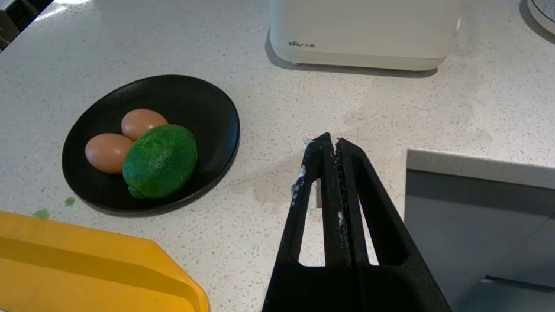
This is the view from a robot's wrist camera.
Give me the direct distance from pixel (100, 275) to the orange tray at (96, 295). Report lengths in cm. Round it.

2 cm

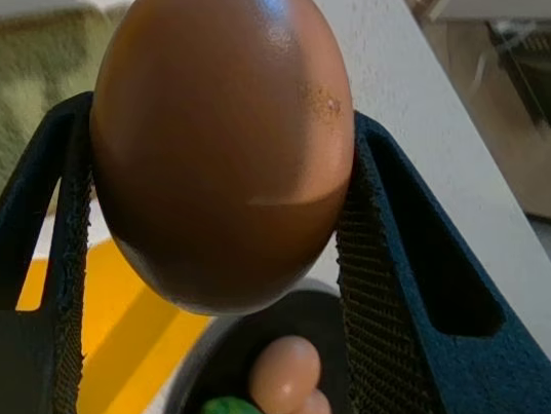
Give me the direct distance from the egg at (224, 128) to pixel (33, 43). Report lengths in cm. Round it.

25 cm

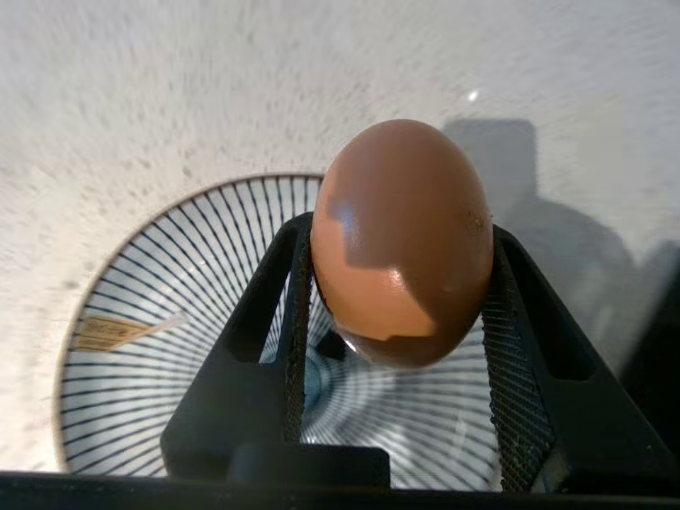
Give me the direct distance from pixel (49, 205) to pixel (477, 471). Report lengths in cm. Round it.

24 cm

